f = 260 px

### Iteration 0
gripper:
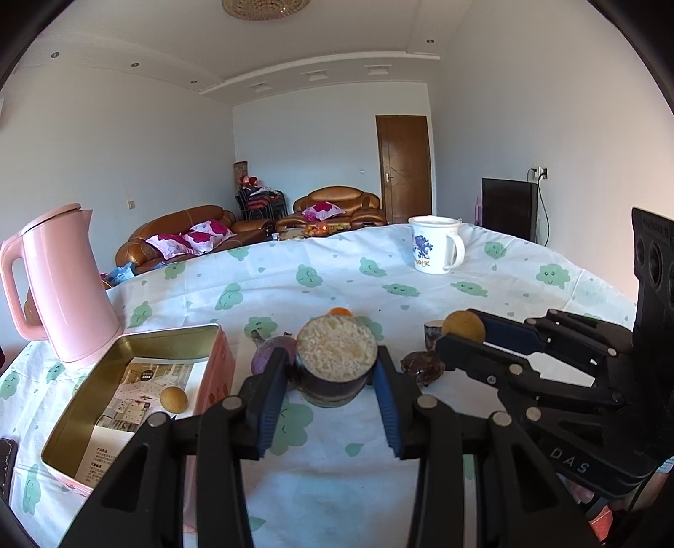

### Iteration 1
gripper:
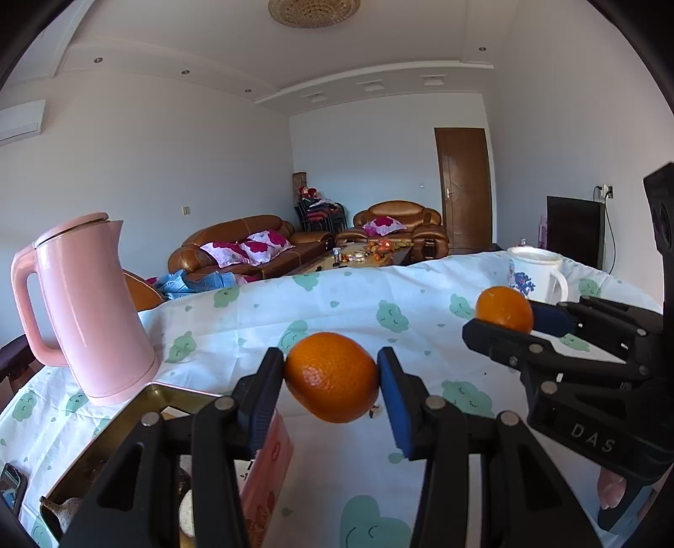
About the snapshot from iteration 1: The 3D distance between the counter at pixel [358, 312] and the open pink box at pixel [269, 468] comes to 0.27 m.
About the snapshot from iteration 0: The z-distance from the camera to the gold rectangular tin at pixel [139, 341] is 0.24 m.
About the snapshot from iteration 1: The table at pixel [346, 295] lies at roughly 0.39 m from the camera.
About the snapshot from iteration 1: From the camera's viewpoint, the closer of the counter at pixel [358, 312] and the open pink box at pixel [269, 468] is the open pink box.
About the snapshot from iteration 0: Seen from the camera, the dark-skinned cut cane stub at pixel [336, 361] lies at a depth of 0.10 m.
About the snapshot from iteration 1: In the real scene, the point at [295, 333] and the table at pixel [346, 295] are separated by 0.10 m, point to point.
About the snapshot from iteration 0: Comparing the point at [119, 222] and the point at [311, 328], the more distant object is the point at [119, 222].
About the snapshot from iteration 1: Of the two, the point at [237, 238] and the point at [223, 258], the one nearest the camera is the point at [223, 258].
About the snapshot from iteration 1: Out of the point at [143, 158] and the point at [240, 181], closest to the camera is the point at [143, 158].
